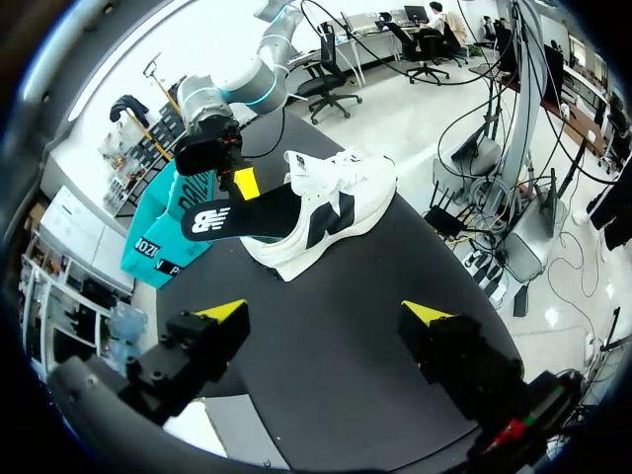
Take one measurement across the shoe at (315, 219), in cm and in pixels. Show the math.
True size ≈ 24.4 cm
Endpoints: (284, 280), (351, 151)
Size in pixels = √((351 − 284)² + (280 − 151)²) = 145 px
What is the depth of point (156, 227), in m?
0.365
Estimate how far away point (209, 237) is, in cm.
23.8
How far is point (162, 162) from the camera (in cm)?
255.6
